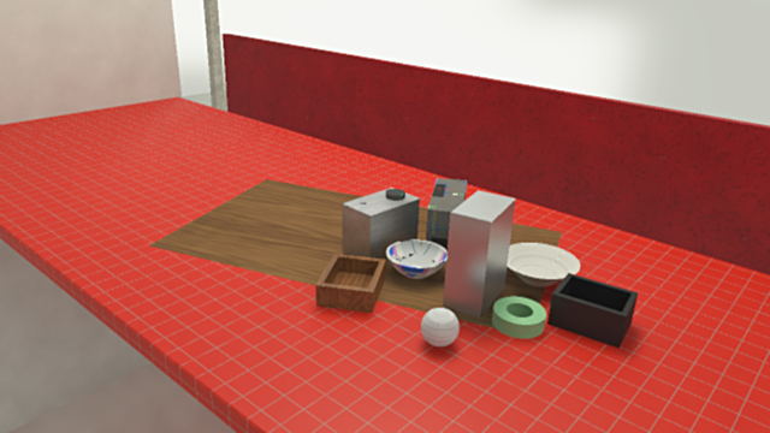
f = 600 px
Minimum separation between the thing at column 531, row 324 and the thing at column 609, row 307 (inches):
0.2
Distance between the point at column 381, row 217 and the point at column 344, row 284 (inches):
4.4
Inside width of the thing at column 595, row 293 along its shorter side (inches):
2.0
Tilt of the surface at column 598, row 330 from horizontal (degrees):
90
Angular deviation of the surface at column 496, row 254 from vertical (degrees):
0
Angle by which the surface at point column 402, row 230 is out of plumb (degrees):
0
